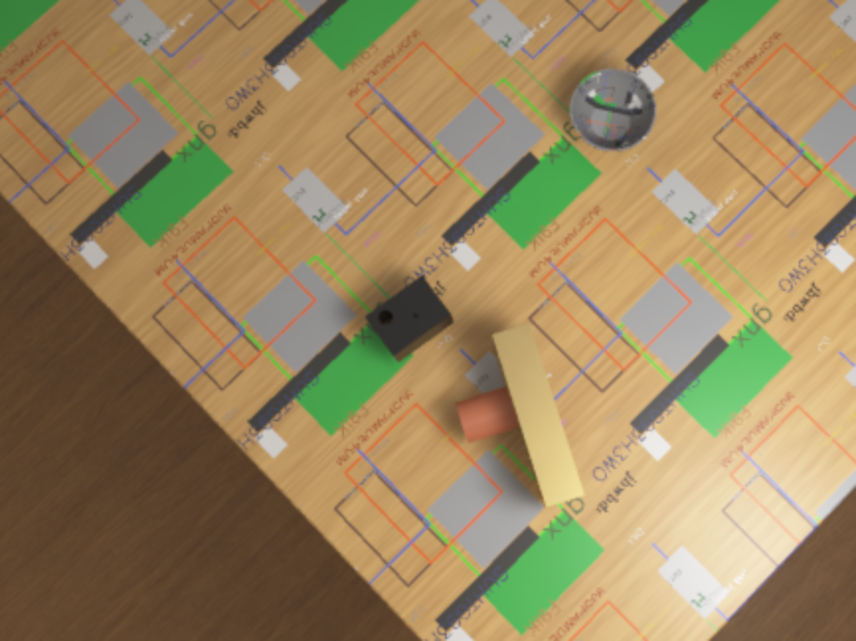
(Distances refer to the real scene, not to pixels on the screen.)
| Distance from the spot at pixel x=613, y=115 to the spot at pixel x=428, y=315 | 11 in |
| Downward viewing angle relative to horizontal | 80 degrees |
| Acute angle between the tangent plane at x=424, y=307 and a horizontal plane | 2 degrees |
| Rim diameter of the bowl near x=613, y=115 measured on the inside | 3 in |
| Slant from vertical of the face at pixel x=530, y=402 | 90 degrees |
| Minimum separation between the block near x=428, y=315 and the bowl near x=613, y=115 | 8 in |
